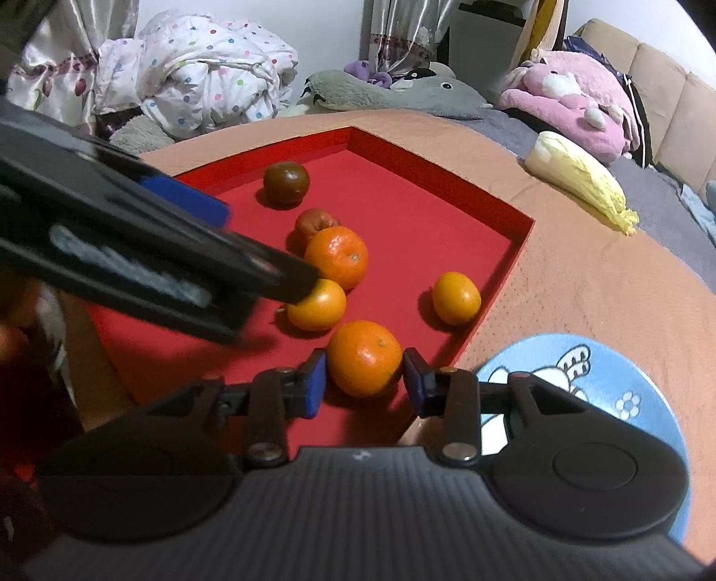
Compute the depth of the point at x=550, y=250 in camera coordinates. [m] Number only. 0.310
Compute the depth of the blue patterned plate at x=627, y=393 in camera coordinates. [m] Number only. 0.178
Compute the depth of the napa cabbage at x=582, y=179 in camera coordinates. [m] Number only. 0.409
